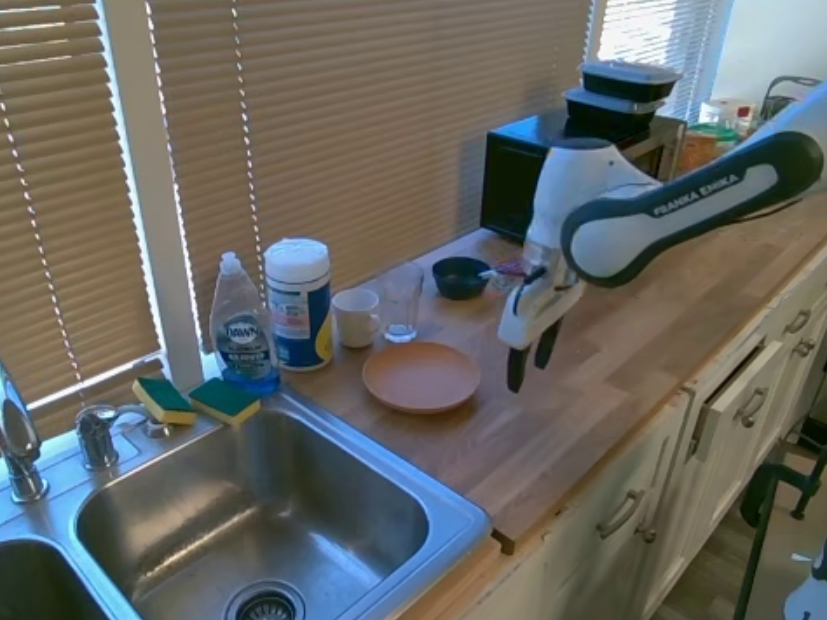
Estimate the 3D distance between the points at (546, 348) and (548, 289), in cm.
15.9
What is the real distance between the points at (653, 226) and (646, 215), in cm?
1.3
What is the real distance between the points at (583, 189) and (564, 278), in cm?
11.9
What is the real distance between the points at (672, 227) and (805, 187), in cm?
11.8
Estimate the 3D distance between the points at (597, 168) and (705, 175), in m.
0.156
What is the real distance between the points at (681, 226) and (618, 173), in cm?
14.0
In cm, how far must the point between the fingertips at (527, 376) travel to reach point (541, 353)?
4.5
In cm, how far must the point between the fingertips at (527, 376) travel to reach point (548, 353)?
4.8
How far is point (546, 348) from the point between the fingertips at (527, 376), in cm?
5.2
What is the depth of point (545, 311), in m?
0.933
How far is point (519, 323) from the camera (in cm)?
89.4
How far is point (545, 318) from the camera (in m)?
0.943
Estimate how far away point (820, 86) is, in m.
0.674
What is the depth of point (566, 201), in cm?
85.4
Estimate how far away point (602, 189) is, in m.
0.845
